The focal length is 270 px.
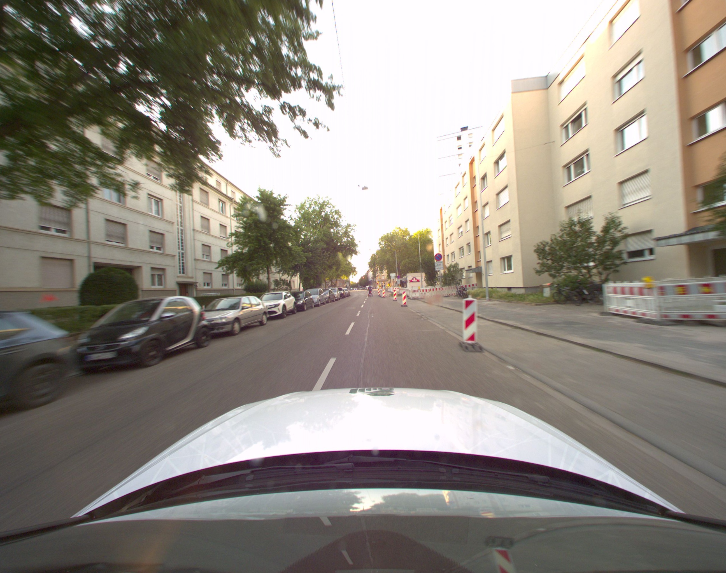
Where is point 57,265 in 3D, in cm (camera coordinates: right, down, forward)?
(-1789, -109, 1563)

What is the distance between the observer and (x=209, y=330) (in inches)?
325

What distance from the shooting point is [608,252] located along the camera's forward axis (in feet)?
41.5

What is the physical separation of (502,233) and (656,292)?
17.0m

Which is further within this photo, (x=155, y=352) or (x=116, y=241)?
(x=116, y=241)

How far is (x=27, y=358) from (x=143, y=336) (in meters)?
2.07

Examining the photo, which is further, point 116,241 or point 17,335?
point 116,241

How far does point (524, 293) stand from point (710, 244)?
856 cm

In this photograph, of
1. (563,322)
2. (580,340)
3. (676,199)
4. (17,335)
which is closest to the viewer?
(17,335)

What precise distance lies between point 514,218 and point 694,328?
15.7 meters

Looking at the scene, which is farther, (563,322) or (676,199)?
(676,199)

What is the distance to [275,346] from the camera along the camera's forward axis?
700 cm

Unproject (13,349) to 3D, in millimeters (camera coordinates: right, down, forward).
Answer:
(-4855, 867, 3716)

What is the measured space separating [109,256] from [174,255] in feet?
20.0

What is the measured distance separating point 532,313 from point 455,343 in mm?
6011

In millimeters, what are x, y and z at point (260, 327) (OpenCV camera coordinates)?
(-4585, 1795, 11565)

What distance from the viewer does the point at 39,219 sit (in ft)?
48.4

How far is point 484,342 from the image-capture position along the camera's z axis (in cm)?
696

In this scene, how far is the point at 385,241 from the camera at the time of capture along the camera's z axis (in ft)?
239

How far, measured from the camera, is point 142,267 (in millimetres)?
21190

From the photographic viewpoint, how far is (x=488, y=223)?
25778 millimetres

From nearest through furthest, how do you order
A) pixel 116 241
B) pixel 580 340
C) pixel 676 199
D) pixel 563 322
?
1. pixel 580 340
2. pixel 563 322
3. pixel 676 199
4. pixel 116 241

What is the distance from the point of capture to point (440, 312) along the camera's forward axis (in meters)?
14.5
